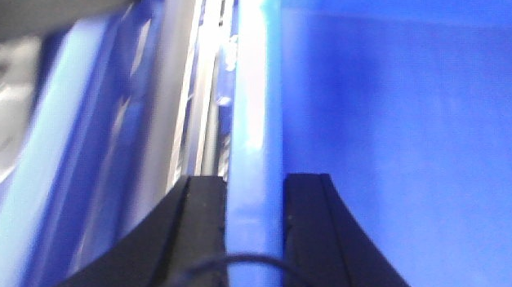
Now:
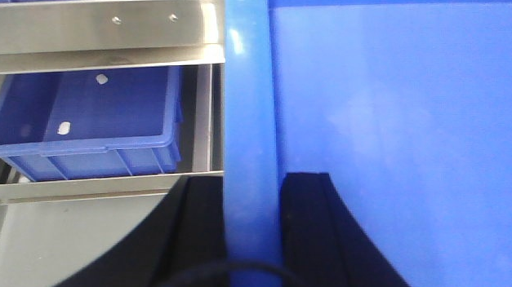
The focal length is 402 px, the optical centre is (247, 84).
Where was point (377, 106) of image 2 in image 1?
[421, 136]
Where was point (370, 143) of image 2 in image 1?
[409, 175]
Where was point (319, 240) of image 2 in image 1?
on the gripper
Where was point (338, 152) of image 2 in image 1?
[377, 181]
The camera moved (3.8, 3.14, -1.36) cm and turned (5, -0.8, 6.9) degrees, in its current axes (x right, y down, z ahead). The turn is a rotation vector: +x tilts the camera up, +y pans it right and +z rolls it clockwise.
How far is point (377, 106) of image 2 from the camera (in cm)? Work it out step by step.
Same point in image 1: (421, 136)
Lens distortion: small
Corrected for the turn = (421, 136) rotated by (-5, 0.8, -6.9) degrees = (437, 150)
Disparity in x = 437 − 377 = 60 px
Pixels from centre = 437 − 247 = 190 px
Depth = (focal length × move right − pixels from centre × move ahead) / disparity = (402 × 3.8 − 190 × (-1.36)) / 60 = (1527.6 − (-258.4)) / 60 = 1786 / 60 = 29.8 cm
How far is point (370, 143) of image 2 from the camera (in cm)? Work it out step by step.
Same point in image 1: (409, 175)
Lens distortion: small
Corrected for the turn = (409, 175) rotated by (-5, 0.8, -6.9) degrees = (431, 192)
Disparity in x = 431 − 370 = 61 px
Pixels from centre = 431 − 247 = 184 px
Depth = (focal length × move right − pixels from centre × move ahead) / disparity = (402 × 3.8 − 184 × (-1.36)) / 61 = (1527.6 − (-250.24)) / 61 = 1777.84 / 61 = 29.1 cm
